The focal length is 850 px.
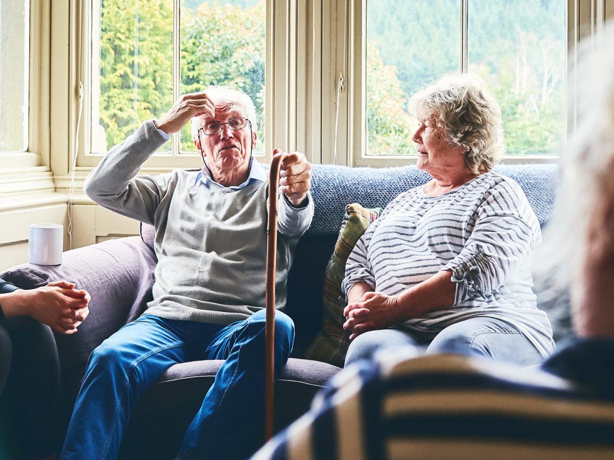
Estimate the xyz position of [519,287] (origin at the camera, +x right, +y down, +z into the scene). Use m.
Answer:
(0.56, 0.15, 2.26)

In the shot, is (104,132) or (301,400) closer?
(301,400)

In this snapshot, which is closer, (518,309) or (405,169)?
(518,309)

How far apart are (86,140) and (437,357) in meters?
3.11

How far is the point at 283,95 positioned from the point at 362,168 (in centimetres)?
63

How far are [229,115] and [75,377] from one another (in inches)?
34.7

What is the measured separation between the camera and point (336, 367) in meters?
2.16

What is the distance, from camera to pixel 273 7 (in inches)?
124

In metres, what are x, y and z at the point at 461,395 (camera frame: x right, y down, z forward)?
(0.08, 0.08, 0.43)

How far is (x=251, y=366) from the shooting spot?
2019 millimetres

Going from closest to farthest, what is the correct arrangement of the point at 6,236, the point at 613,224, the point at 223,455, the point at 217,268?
the point at 613,224, the point at 223,455, the point at 217,268, the point at 6,236

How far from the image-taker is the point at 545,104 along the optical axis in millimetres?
3115

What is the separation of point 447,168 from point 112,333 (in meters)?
1.07

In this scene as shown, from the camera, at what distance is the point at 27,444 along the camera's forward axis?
6.85 feet

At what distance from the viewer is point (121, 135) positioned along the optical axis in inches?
134

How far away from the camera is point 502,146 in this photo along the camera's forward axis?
2.42m

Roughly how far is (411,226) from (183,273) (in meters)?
0.66

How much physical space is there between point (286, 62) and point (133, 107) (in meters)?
0.66

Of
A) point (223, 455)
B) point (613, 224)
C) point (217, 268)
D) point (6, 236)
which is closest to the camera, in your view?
point (613, 224)

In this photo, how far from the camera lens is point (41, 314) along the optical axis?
1.99m

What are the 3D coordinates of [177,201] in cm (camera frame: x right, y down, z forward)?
(-39, -9, 257)

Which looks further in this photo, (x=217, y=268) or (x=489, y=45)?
(x=489, y=45)

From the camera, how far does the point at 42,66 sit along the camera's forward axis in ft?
11.0
